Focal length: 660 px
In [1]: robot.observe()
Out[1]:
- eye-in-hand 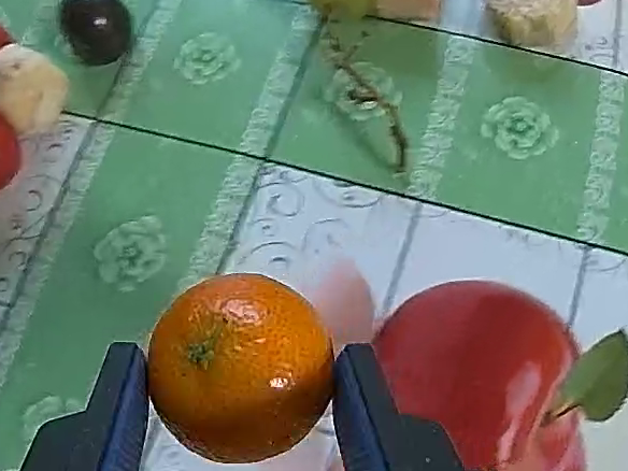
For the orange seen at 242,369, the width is 3.3 cm.
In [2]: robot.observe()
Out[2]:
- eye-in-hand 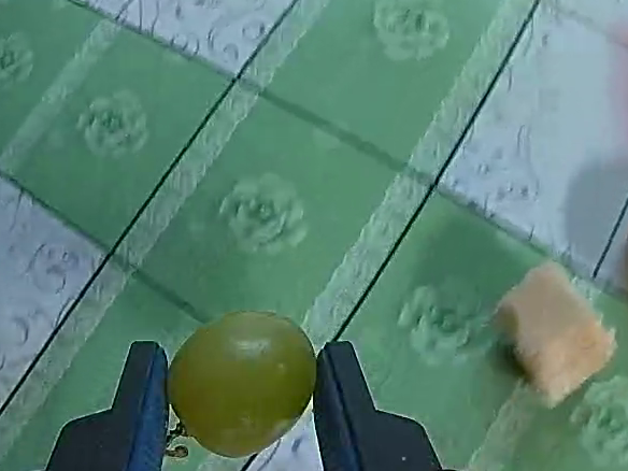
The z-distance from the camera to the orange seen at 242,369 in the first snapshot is 10.9 cm.
